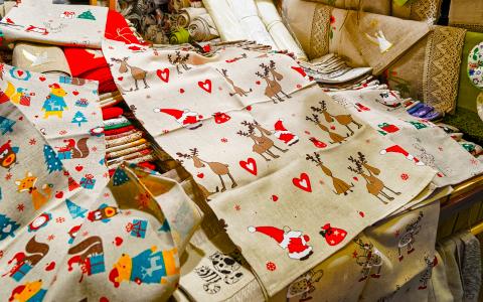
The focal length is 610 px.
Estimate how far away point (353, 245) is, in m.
0.983
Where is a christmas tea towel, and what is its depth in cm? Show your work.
Location: (266, 153)
Edges: (106, 44), (371, 222)
Size in the image = sqrt((371 - 106)^2 + (222 - 44)^2) = 319 px
Real size ≈ 58.0 cm
Distance from the camera = focal length * real size / size in the image = 610 * 58.0 / 319 = 110.9 cm
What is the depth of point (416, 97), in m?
1.408
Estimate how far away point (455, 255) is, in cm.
120.1
